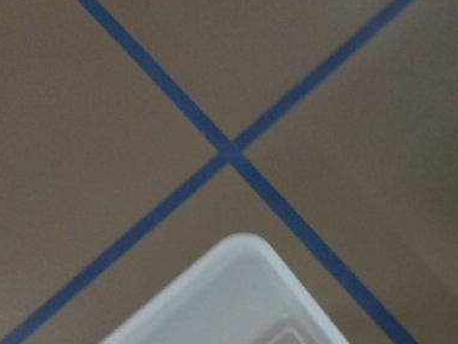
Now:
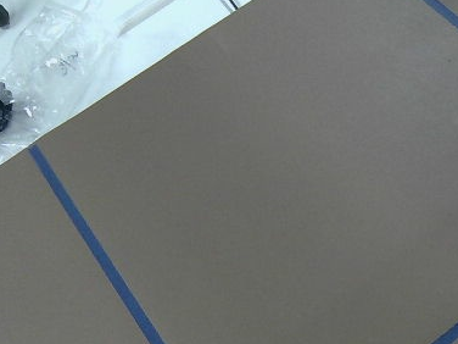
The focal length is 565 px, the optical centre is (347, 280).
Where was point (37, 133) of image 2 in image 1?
out of view
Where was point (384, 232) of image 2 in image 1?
out of view
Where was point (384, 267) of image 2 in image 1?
out of view
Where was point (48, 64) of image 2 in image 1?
out of view
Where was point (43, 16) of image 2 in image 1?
out of view
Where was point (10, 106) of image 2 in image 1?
out of view
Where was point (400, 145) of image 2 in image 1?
out of view
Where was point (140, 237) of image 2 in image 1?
out of view
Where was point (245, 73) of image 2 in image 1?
out of view
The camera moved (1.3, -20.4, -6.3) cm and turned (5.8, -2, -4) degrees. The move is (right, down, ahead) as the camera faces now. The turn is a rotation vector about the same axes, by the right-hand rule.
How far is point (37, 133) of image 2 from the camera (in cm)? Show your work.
Same point in image 1: out of view, so can't triangulate
Estimated depth ≈ 66.0 cm
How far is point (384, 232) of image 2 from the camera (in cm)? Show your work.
Same point in image 1: out of view, so can't triangulate
Estimated depth ≈ 47.9 cm
